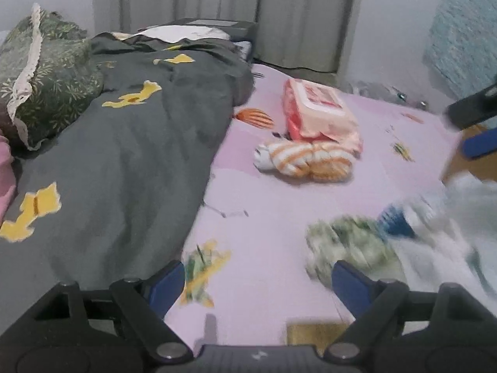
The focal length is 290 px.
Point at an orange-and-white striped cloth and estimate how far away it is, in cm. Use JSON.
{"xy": [328, 162], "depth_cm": 36.5}
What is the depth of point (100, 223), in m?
0.213
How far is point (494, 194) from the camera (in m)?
0.218
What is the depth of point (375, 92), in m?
1.842
